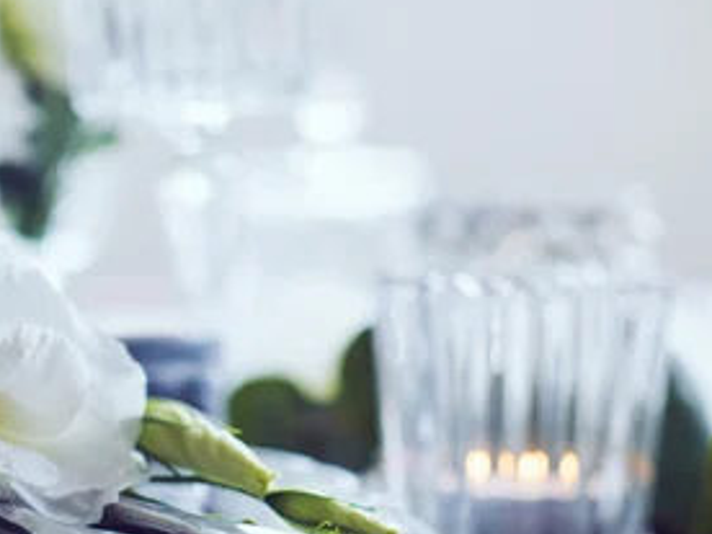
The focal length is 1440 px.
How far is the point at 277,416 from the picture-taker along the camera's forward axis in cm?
52

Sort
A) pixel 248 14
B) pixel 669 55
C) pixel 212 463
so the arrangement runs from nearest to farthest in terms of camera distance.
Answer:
1. pixel 212 463
2. pixel 248 14
3. pixel 669 55

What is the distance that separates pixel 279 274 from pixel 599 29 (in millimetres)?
1268

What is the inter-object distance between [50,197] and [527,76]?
4.81 feet

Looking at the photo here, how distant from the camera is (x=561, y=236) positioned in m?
0.53

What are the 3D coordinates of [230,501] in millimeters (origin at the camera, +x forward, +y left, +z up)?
(406, 35, -67)

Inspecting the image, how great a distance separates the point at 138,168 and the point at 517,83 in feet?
1.76

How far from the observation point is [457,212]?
1.79 ft

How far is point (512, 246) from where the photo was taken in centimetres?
53

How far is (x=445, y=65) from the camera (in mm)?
1994

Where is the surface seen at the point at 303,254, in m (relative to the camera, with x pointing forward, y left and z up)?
(0.82, 0.03, 0.01)

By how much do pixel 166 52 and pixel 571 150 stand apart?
1.39 m

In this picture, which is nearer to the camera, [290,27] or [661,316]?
[661,316]

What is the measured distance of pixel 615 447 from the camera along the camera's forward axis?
1.45ft

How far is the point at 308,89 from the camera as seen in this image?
2.28 ft

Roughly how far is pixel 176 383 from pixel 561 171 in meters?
1.55

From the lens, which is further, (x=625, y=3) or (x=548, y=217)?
(x=625, y=3)

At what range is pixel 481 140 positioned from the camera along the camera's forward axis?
6.56 ft

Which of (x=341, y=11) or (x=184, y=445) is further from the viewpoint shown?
(x=341, y=11)

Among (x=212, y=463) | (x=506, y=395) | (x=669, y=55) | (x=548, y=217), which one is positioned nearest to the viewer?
(x=212, y=463)

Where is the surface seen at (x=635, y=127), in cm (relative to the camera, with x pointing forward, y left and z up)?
(198, -38, 19)

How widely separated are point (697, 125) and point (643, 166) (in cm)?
9

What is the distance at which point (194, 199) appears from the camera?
0.68m
